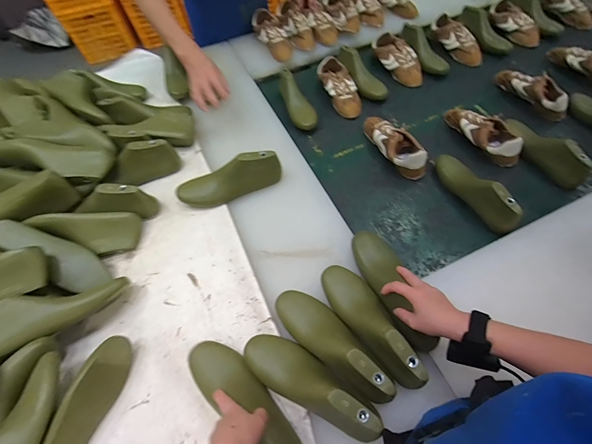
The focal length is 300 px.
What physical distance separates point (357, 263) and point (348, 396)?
25.1 cm

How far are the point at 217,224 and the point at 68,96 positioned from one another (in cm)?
59.1

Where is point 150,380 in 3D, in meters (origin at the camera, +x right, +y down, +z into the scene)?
(-0.259, 0.286, 0.550)

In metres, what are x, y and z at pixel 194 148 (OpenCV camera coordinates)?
(-0.272, -0.196, 0.830)

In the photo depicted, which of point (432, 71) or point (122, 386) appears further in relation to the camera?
point (432, 71)

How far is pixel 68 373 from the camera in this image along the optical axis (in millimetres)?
577

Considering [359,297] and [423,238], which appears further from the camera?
[423,238]

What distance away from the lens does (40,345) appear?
1.793ft

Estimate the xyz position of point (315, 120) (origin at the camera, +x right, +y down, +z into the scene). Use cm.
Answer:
(6.2, -30.5, 90.6)

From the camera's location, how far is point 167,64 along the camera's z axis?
1.00 meters

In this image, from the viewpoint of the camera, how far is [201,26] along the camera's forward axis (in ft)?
3.61

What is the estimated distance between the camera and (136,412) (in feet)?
1.72

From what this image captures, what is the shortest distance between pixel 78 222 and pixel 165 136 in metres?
0.29

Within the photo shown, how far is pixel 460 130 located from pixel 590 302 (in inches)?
20.48

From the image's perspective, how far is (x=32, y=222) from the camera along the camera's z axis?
65.6cm

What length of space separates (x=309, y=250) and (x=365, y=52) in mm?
825

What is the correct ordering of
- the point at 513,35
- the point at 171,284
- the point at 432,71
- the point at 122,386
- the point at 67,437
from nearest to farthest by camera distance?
the point at 67,437 < the point at 122,386 < the point at 171,284 < the point at 432,71 < the point at 513,35

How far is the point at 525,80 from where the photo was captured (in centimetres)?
88.9

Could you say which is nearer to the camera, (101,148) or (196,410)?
(196,410)

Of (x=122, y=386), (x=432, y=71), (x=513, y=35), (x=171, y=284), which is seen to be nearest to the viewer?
(x=122, y=386)

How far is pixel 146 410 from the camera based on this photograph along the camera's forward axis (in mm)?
525

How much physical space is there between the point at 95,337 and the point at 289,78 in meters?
0.82

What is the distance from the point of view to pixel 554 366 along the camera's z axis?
1.096ft
